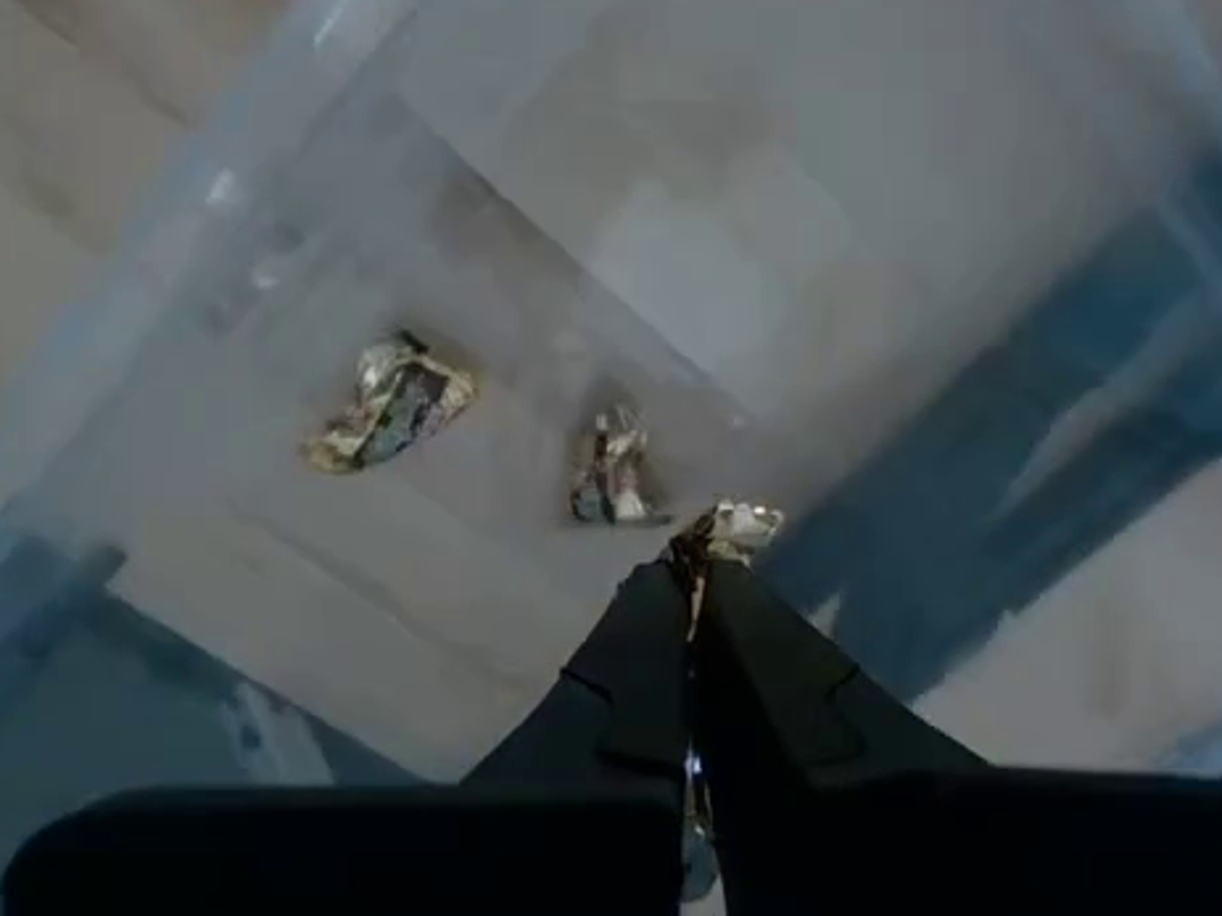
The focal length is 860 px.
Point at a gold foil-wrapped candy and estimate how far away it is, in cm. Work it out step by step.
Location: (413, 389)
Edges: (351, 470), (432, 356)
Size in the image = sqrt((432 - 351)**2 + (470 - 356)**2) = 140 px
Physical size ~ 4.5 cm
Depth = focal length * physical size / size in the image = 860 * 4.5 / 140 = 27.6 cm
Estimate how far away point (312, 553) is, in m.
0.29
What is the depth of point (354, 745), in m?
0.33
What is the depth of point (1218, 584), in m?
0.31
